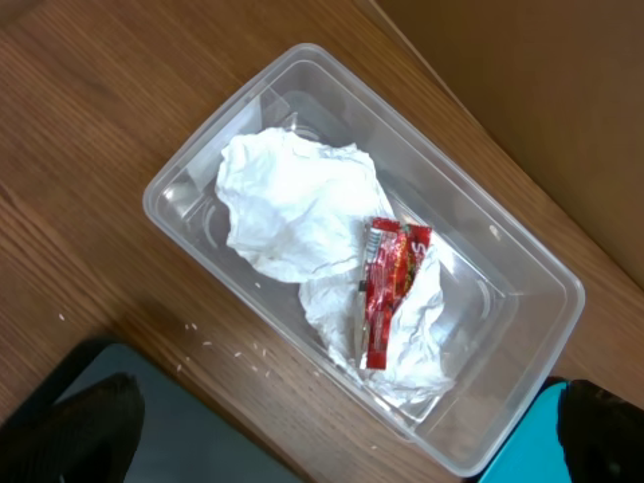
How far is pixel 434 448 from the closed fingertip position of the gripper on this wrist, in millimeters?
258

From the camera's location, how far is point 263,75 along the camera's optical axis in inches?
13.04

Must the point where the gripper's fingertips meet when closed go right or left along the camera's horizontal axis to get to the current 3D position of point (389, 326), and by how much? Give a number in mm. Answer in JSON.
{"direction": "right", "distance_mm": 53}

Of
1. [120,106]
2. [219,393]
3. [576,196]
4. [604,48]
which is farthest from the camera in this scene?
[576,196]

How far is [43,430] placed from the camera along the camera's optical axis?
7.0cm

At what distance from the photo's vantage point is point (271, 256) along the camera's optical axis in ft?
1.287

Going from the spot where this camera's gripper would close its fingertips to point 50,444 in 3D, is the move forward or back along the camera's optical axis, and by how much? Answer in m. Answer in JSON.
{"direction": "back", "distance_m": 0.025}

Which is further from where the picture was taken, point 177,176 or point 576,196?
point 576,196

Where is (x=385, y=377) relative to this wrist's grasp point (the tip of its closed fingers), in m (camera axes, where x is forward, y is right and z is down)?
(0.294, 0.052, 0.089)

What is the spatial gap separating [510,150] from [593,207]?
105 millimetres

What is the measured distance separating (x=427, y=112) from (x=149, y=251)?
313 mm

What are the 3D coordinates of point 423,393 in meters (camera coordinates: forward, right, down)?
(0.400, 0.095, 0.142)

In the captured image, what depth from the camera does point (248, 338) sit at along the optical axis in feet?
1.310

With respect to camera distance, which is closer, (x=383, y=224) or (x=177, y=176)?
(x=177, y=176)

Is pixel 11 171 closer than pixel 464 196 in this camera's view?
No

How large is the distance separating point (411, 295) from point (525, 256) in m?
0.104

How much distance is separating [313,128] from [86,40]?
225mm

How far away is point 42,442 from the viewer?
69 millimetres

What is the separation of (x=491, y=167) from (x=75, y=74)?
0.421 metres

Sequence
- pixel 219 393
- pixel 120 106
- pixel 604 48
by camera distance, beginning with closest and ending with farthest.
1. pixel 604 48
2. pixel 219 393
3. pixel 120 106

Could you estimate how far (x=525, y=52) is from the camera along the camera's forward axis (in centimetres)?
37.5

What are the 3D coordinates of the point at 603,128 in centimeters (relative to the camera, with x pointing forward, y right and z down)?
(36.5, 24.8, -10.0)

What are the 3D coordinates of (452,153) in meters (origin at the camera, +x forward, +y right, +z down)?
(0.462, 0.141, -0.095)

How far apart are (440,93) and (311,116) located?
0.153 meters

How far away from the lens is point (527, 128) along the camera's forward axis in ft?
1.414

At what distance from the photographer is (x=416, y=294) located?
0.398m

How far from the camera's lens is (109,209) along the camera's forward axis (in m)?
0.399
